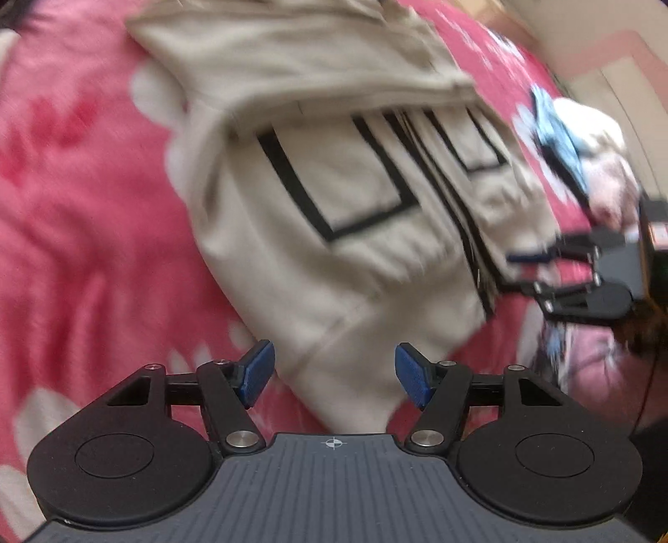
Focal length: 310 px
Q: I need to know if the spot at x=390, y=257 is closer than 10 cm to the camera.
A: no
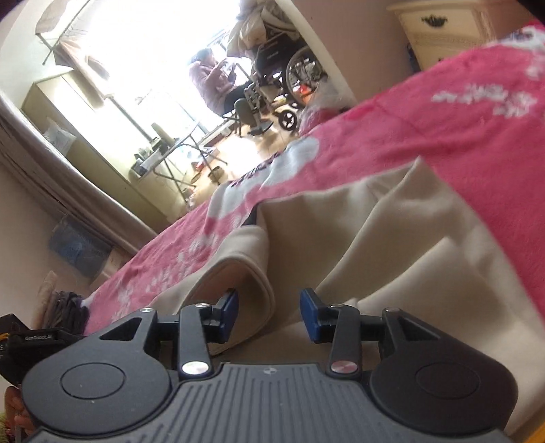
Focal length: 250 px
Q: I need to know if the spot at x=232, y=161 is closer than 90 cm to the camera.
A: no
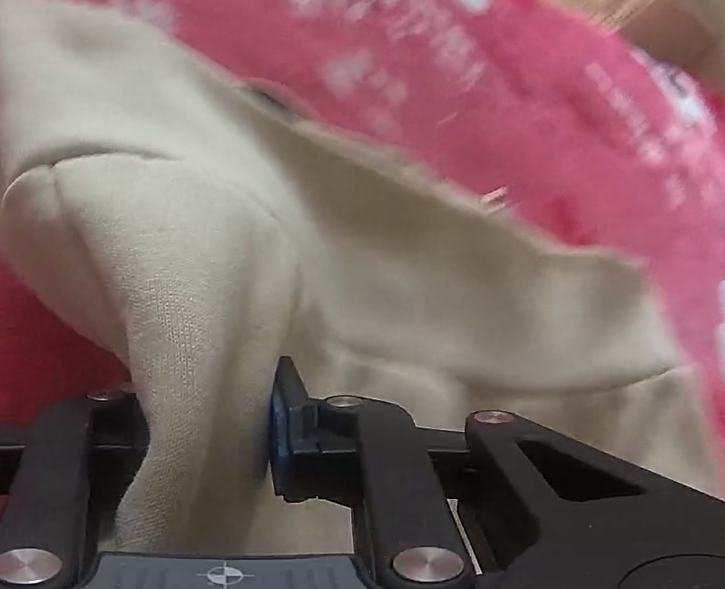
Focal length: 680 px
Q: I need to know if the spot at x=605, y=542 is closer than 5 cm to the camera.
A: no
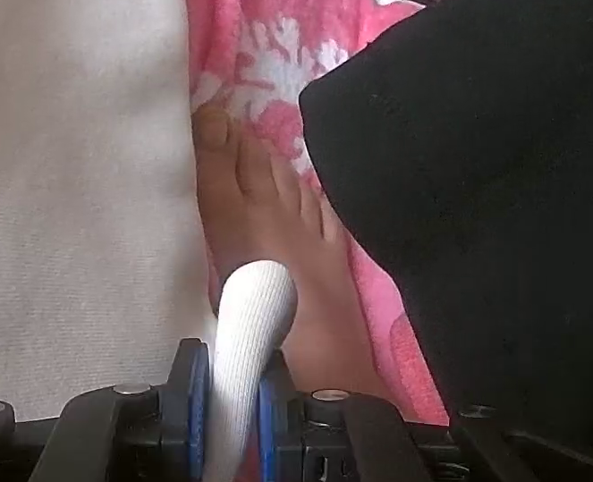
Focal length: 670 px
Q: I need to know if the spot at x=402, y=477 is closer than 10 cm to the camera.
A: yes
